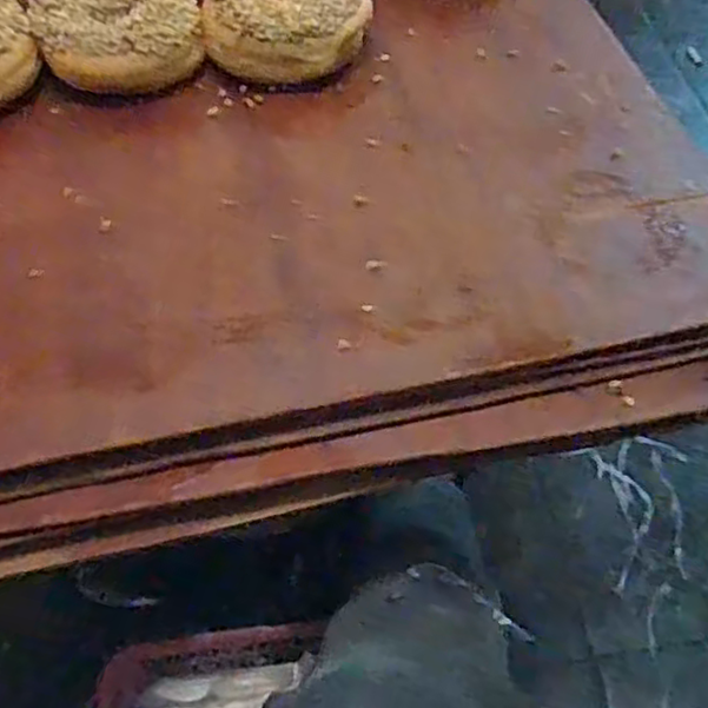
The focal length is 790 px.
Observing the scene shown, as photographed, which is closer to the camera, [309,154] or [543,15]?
[309,154]

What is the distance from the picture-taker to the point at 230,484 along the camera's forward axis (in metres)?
0.341

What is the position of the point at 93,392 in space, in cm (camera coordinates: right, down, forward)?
(-11.3, 1.7, 34.6)

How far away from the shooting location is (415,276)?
37.9 centimetres

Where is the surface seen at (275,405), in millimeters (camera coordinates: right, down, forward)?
(-34, 22, 338)

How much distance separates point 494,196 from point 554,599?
464mm

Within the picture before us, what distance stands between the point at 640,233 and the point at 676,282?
3.6 cm

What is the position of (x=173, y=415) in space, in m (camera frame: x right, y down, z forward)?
(-0.076, 0.025, 0.335)

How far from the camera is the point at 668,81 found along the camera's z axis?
1.258 m

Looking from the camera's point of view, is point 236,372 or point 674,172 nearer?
point 236,372

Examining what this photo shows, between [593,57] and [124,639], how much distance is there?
1.875 feet

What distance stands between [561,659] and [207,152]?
0.545 metres

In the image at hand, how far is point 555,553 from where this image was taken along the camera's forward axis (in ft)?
2.482

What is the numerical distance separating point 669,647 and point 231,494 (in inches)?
20.99

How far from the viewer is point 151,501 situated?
0.338m

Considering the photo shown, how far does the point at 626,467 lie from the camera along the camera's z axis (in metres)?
0.807

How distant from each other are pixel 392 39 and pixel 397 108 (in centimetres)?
7.1

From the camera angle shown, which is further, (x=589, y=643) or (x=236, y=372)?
(x=589, y=643)

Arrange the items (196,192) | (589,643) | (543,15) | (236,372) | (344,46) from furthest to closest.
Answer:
(589,643)
(543,15)
(344,46)
(196,192)
(236,372)

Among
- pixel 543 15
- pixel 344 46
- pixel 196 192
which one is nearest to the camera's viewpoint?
pixel 196 192

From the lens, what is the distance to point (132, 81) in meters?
0.441

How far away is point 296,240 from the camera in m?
0.388

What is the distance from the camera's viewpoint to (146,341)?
1.182ft
